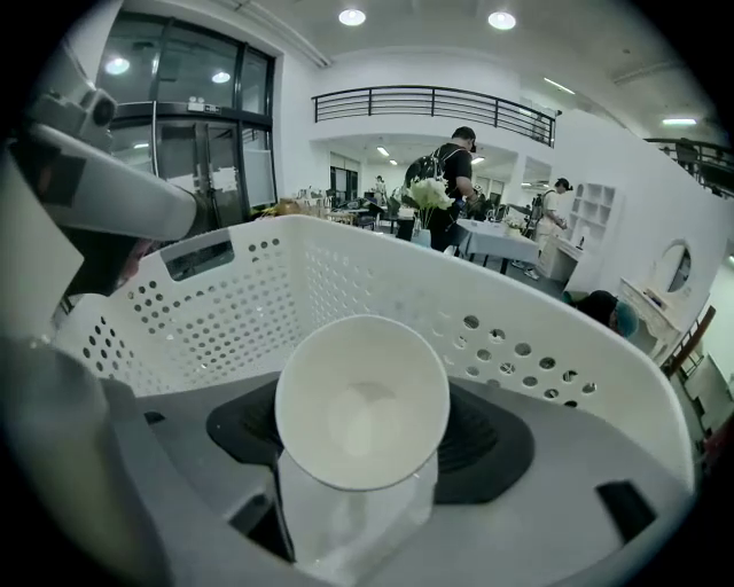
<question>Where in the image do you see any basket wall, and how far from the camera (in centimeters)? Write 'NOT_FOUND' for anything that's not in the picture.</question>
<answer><286, 288>, 23.1 cm</answer>
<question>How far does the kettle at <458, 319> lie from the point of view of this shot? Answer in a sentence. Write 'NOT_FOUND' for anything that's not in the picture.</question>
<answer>NOT_FOUND</answer>
